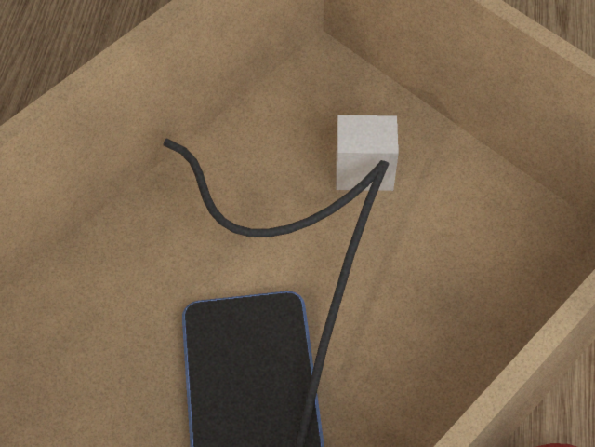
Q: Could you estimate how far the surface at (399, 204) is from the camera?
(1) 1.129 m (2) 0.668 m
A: (2)
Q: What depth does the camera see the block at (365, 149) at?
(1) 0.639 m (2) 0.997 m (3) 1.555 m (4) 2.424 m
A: (1)
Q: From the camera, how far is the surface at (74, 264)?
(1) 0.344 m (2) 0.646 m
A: (2)
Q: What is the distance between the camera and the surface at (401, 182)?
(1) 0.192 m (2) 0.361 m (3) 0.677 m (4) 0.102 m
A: (3)
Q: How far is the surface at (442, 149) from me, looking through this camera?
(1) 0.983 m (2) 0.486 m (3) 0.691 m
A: (3)
